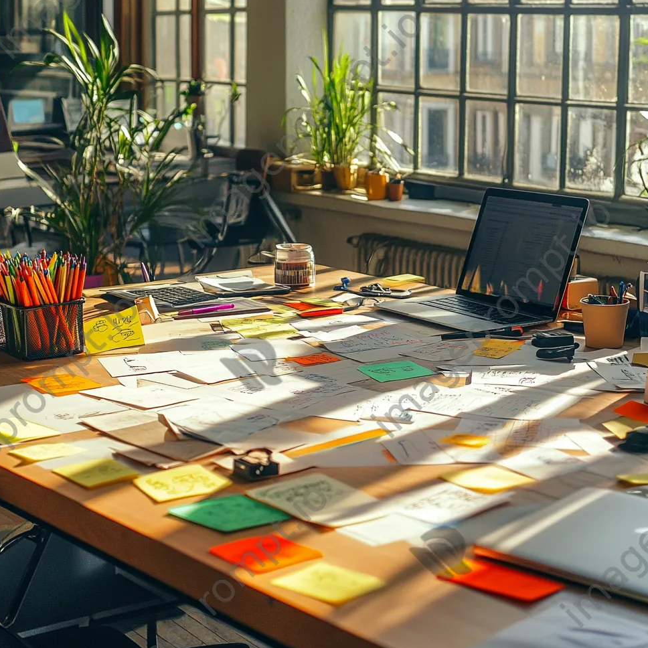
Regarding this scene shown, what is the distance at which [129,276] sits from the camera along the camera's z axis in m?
4.32

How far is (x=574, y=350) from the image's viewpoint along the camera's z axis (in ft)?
6.85

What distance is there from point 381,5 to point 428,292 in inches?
98.3

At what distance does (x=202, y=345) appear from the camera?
2171 millimetres

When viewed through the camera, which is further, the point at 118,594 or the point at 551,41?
the point at 551,41

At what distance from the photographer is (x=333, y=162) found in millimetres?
4878

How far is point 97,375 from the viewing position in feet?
6.42

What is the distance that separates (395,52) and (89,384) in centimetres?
334

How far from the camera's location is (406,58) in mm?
4765

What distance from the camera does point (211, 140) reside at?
576cm

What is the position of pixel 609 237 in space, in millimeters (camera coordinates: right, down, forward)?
(1054, -318, 3684)

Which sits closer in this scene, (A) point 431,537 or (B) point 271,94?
(A) point 431,537

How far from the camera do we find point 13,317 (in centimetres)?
209

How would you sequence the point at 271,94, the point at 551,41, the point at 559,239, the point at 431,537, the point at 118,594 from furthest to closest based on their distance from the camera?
the point at 271,94
the point at 551,41
the point at 559,239
the point at 118,594
the point at 431,537

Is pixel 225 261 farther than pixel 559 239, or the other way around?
pixel 225 261

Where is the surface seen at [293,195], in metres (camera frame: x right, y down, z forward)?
(-0.15, -0.64, 4.95)

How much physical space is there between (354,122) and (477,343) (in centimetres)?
270

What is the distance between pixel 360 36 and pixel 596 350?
3210 millimetres

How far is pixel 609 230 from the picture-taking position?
3849mm

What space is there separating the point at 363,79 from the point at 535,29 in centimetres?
104

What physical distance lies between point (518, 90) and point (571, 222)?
79.8 inches

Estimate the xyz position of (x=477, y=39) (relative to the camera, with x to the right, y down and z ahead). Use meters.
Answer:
(0.68, -1.26, 4.41)

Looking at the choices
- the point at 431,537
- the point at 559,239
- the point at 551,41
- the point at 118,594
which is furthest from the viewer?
the point at 551,41
